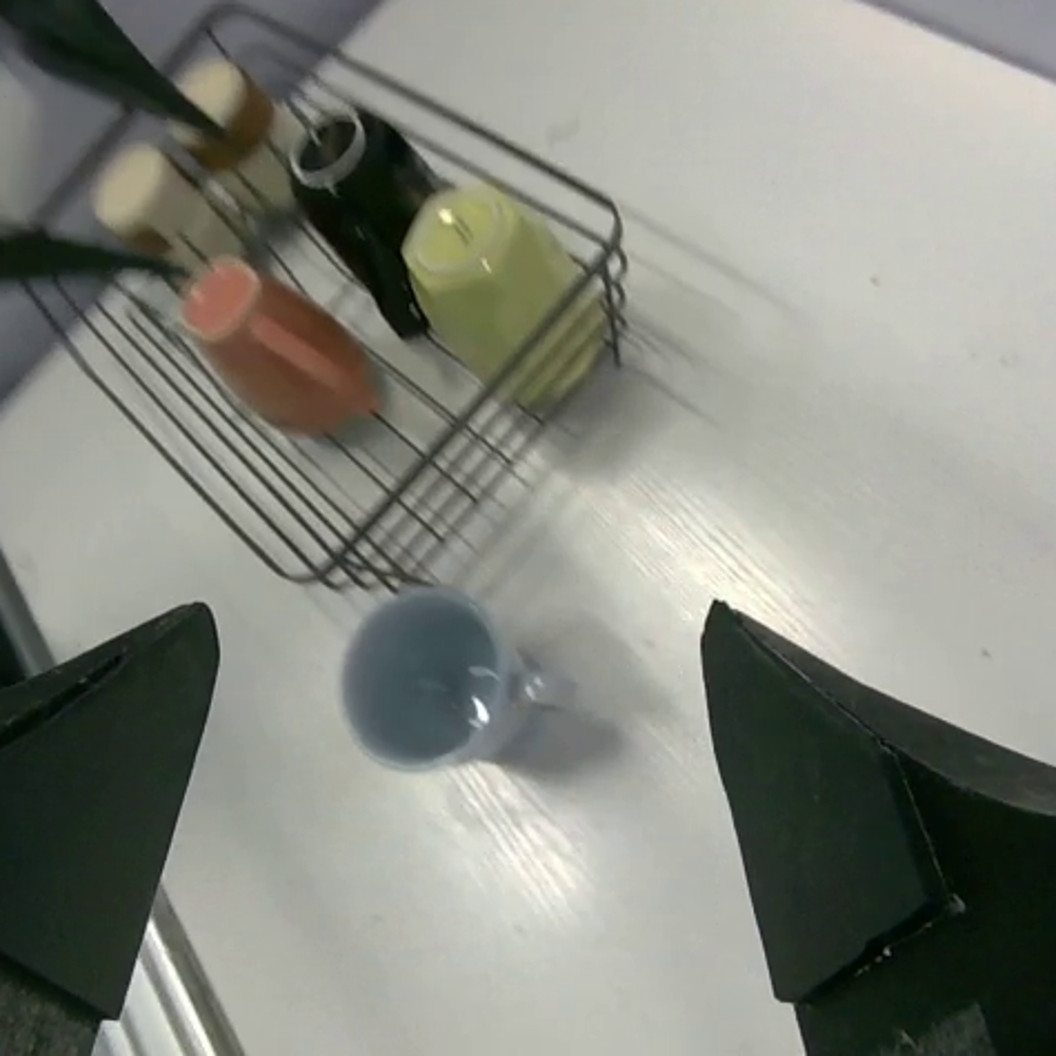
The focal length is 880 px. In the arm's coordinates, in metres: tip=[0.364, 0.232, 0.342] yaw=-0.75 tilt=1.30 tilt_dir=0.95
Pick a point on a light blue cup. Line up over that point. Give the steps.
Light blue cup: at (436, 694)
Where the gripper would land: (758, 794)
Error right in the picture ≈ -0.154 m
Error up in the picture ≈ 0.052 m
Picture right, in the arm's axes = (cos(yaw), sin(yaw)) = (cos(-0.75), sin(-0.75)) = (0.732, -0.682)
Picture up, in the arm's axes = (-sin(yaw), cos(yaw)) = (0.682, 0.732)
Move = error right × picture right + error up × picture up = -0.154 × (0.732, -0.682) + 0.052 × (0.682, 0.732) = (-0.077, 0.143) m
New position = tip + move = (0.364, 0.232) + (-0.077, 0.143) = (0.287, 0.375) m
Length of the move = √((-0.077)² + 0.143²) = 0.162 m
Lined up before the move (within 0.02 m)? 0.162 ≥ 0.02, so no
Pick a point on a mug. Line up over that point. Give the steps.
Mug: at (279, 350)
Where the gripper would land: (758, 794)
Error right in the picture ≈ -0.226 m
Error up in the picture ≈ 0.244 m
Picture right, in the arm's axes = (cos(yaw), sin(yaw)) = (cos(-0.75), sin(-0.75)) = (0.732, -0.682)
Picture up, in the arm's axes = (-sin(yaw), cos(yaw)) = (0.682, 0.732)
Move = error right × picture right + error up × picture up = -0.226 × (0.732, -0.682) + 0.244 × (0.682, 0.732) = (0.001, 0.333) m
New position = tip + move = (0.364, 0.232) + (0.001, 0.333) = (0.365, 0.565) m
Length of the move = √(0.001² + 0.333²) = 0.333 m
Lined up before the move (within 0.02 m)? 0.333 ≥ 0.02, so no
